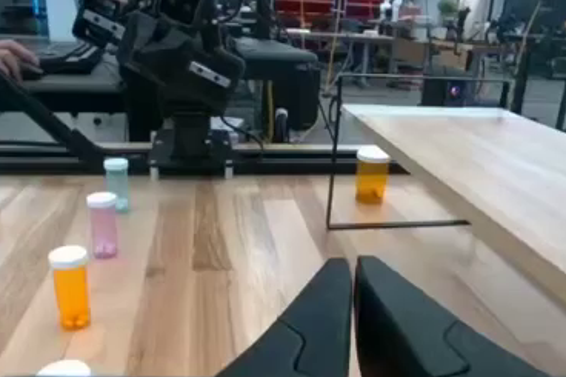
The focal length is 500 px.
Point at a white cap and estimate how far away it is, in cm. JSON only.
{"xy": [69, 257], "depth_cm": 36.6}
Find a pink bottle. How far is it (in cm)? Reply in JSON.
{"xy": [100, 199], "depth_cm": 47.2}
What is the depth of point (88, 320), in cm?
39.0
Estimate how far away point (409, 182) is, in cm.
77.2
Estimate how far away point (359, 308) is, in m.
0.090
